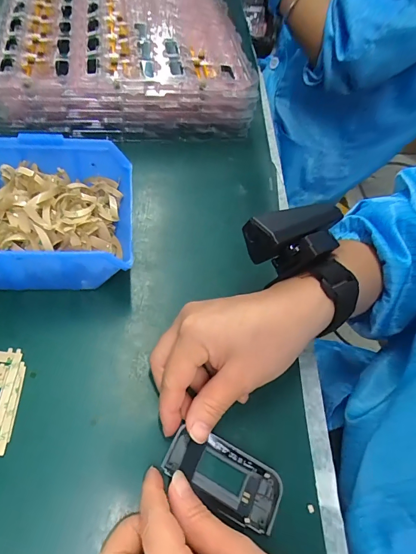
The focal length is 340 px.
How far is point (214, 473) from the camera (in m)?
0.223
